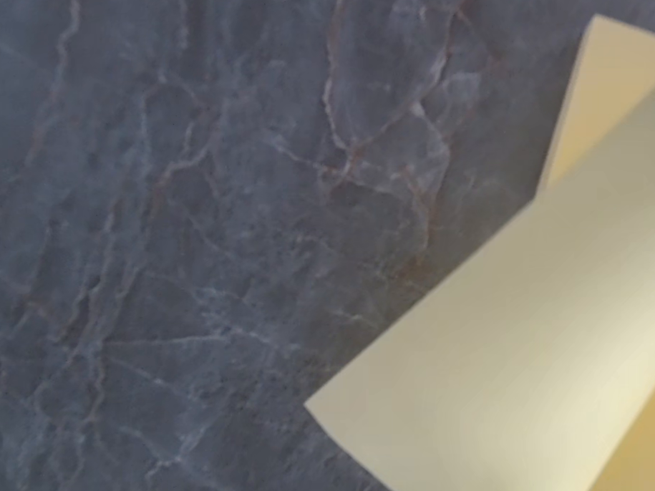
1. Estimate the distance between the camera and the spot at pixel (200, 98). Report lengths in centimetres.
8.7 cm
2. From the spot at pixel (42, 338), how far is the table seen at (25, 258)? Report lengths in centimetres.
1.3 cm
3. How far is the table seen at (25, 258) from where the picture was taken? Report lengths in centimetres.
9.0 cm
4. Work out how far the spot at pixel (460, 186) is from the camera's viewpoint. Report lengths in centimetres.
8.4 cm
